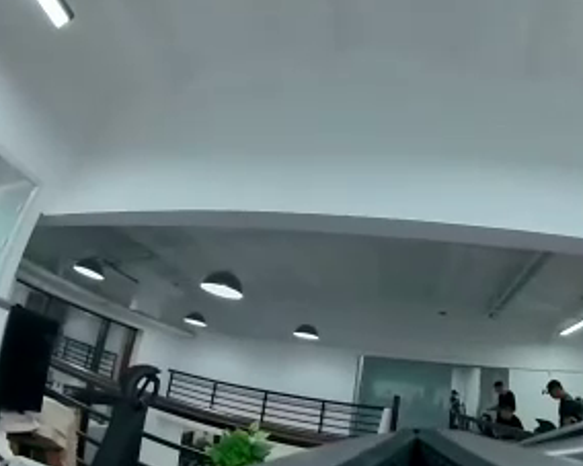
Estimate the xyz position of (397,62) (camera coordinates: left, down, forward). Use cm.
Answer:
(-75.2, -140.2, 228.0)

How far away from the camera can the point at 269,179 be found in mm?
2106

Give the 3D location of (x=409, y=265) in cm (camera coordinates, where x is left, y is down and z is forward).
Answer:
(-199.9, 55.1, 504.3)

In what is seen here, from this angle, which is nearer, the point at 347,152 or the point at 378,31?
the point at 347,152

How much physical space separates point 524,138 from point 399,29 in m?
1.334

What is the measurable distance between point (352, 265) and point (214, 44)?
13.201 feet

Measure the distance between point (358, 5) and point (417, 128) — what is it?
1173 mm

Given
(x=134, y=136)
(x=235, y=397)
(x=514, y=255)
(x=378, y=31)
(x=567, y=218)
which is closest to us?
(x=567, y=218)

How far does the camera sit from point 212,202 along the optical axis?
7.186 ft

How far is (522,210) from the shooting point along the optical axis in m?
1.388

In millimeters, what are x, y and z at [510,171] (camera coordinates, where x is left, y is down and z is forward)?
(-1263, -419, 1532)

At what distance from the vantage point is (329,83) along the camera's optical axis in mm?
2412

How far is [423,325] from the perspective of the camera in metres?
5.960

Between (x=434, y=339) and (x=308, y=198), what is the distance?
5350 millimetres

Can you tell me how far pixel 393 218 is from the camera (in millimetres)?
1641

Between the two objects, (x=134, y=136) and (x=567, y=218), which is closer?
(x=567, y=218)

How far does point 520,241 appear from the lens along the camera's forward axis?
1397mm

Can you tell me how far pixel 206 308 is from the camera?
817.5cm

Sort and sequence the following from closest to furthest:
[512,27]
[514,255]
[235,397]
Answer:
[512,27], [514,255], [235,397]

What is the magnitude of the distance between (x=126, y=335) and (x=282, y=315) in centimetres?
425.4

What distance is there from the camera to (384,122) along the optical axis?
2.029 meters

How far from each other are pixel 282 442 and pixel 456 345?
5.579 m

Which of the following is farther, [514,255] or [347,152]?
[514,255]
